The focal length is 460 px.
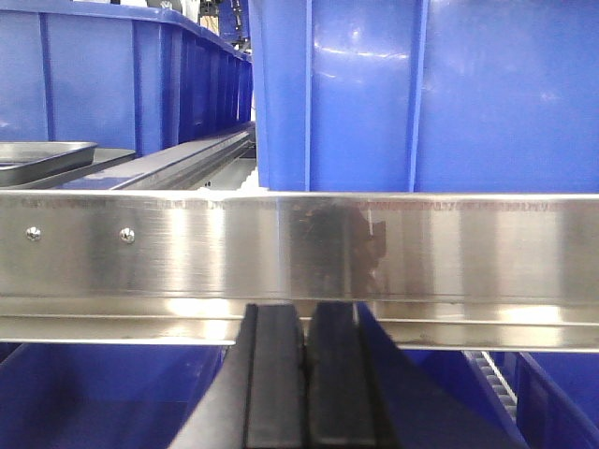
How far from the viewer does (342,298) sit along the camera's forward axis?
10.63 inches

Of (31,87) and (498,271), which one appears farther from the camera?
(31,87)

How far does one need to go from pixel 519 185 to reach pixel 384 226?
0.308ft

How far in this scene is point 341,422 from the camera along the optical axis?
0.073m

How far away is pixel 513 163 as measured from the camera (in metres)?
0.286

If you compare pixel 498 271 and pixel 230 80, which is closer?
pixel 498 271

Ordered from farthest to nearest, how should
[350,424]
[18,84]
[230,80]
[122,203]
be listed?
[230,80], [18,84], [122,203], [350,424]

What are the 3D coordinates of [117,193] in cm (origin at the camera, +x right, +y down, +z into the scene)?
(-10.2, -0.9, 26.2)

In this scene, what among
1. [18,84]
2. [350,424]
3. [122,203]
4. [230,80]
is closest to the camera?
[350,424]

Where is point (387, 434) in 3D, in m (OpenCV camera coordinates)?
(0.012, 0.032, 0.067)

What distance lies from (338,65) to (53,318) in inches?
8.91

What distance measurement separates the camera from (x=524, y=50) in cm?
27.0

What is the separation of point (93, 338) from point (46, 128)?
13.09 inches

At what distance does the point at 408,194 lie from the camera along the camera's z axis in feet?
0.810

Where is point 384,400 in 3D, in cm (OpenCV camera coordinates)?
(1.3, 3.0, 7.4)

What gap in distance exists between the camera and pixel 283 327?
0.323 feet

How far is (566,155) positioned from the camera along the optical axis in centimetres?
28.3

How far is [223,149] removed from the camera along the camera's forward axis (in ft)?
1.909

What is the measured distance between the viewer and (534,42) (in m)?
0.269

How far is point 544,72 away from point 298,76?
0.143 metres

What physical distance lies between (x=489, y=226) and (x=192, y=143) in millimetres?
407

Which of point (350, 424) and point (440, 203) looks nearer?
point (350, 424)
